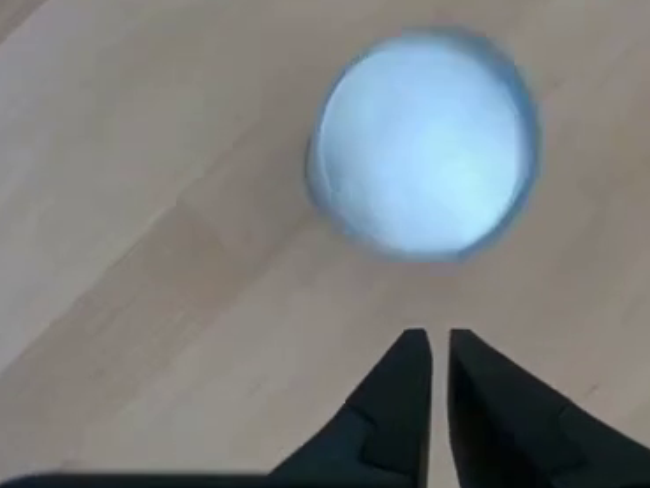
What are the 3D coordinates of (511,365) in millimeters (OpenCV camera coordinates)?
(29, 19, 86)

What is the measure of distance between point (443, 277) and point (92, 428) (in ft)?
0.574

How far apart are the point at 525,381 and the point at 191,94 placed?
0.697 ft

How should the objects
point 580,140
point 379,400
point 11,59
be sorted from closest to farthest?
1. point 379,400
2. point 11,59
3. point 580,140

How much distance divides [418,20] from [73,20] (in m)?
0.147

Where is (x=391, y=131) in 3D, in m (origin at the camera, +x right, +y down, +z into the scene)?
(0.020, -0.033, 0.167)

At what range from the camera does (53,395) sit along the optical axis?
25.9 cm

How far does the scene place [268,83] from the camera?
256 millimetres

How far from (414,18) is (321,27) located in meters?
0.043

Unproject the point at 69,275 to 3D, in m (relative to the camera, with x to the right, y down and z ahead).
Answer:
(-0.110, 0.014, 0.256)

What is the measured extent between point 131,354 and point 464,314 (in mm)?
155

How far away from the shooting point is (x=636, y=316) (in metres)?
0.279

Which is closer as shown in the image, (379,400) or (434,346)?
(379,400)

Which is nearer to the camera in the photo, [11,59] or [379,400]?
[379,400]

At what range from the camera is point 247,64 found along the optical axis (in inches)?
10.03

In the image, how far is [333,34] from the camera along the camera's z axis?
0.256 metres

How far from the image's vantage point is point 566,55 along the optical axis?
0.265 meters

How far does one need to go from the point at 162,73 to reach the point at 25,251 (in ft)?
0.316

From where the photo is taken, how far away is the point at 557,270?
10.77 inches

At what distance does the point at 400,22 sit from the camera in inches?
10.16

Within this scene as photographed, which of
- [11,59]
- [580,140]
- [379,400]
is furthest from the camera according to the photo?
[580,140]

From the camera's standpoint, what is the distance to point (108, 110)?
252 mm

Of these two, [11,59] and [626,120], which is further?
[626,120]
